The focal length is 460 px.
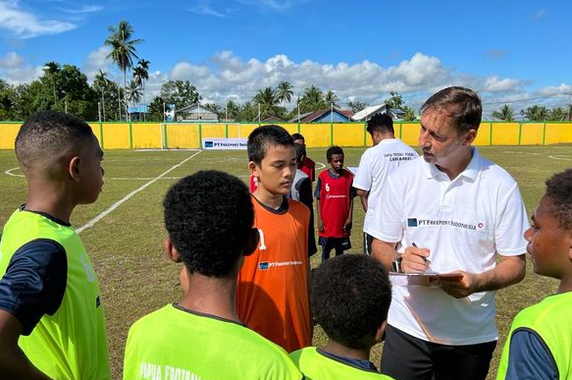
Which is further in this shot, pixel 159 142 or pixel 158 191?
pixel 159 142

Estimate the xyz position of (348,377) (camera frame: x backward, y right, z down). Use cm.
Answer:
(-157, 22, 65)

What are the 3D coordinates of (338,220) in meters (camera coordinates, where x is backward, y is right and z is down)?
(-6.66, 0.76, 0.45)

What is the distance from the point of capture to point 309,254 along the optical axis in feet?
10.7

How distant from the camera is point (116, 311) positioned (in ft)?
17.6

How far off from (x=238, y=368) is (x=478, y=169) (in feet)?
6.01

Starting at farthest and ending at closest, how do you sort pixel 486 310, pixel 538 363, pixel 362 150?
pixel 362 150
pixel 486 310
pixel 538 363

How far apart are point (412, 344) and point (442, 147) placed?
1.15m

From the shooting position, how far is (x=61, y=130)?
2.09 meters

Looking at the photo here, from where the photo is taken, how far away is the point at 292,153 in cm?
310

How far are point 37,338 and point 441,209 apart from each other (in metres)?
2.05

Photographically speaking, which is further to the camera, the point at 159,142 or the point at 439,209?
the point at 159,142

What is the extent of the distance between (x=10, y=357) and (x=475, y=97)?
2.48m

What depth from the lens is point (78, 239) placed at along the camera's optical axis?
197 centimetres

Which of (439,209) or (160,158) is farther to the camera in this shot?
(160,158)

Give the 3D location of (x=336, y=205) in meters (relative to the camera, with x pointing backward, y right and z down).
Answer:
(-6.68, 0.73, 0.23)

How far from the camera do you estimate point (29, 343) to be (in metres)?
1.76

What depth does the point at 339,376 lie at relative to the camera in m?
1.57

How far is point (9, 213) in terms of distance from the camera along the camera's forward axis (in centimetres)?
1120

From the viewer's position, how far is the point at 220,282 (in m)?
1.60

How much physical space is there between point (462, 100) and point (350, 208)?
4298 mm

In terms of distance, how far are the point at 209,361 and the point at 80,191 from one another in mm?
1129

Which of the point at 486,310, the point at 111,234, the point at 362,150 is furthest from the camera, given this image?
the point at 362,150
